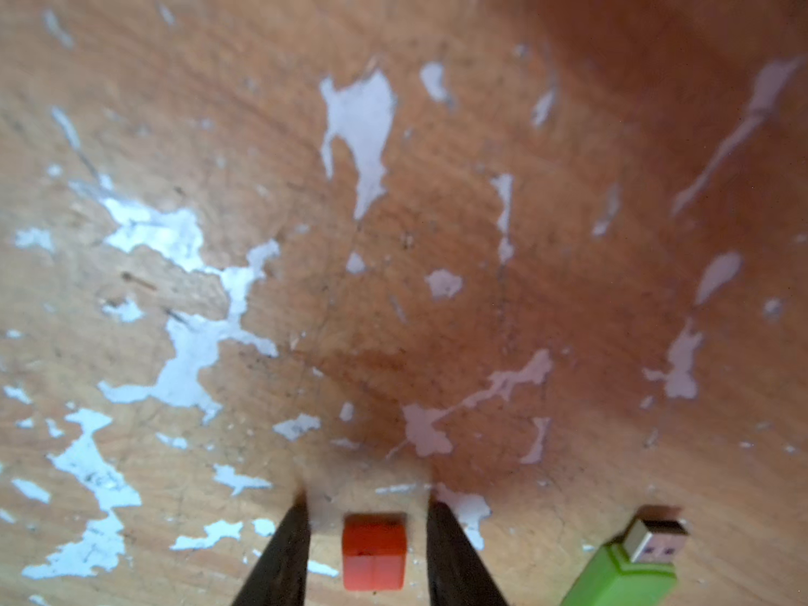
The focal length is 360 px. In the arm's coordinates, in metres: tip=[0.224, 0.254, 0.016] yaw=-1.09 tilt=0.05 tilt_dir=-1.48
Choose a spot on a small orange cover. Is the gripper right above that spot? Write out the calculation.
Small orange cover: at (375, 532)
Where the gripper would land: (372, 524)
Error right in the picture: about 0.000 m
Error up in the picture: about -0.004 m
Picture right, in the arm's axes = (cos(yaw), sin(yaw)) = (cos(-1.09), sin(-1.09)) = (0.462, -0.887)
Picture up, in the arm's axes = (-sin(yaw), cos(yaw)) = (0.887, 0.462)
Move = error right * picture right + error up * picture up = 0.000 * (0.462, -0.887) + (-0.004) * (0.887, 0.462) = (-0.004, -0.002) m
Target = tip + move = (0.224, 0.254) + (-0.004, -0.002) = (0.220, 0.252) m
Length of the move = sqrt((-0.004)^2 + (-0.002)^2) = 0.004 m
Lined up (within 0.02 m)? 0.004 < 0.02, so yes
